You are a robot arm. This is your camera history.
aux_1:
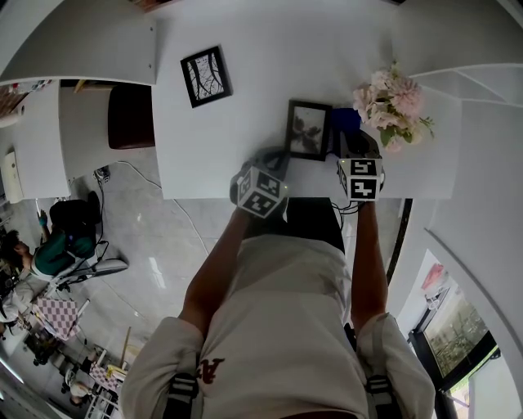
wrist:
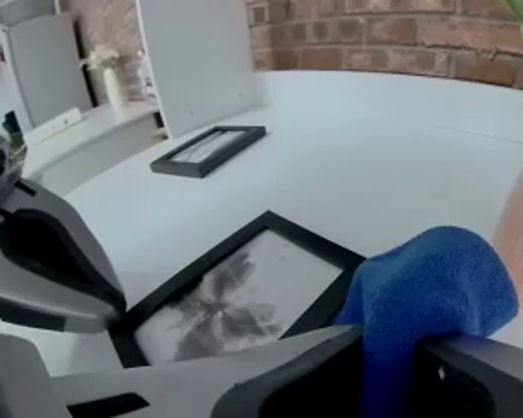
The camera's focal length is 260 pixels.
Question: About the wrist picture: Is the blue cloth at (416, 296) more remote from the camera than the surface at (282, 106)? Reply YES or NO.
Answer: NO

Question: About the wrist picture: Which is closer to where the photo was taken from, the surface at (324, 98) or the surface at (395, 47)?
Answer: the surface at (395, 47)

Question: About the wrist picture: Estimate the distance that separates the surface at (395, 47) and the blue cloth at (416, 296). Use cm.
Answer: around 49.6 cm

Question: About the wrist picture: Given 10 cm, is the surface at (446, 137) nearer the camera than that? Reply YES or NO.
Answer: NO

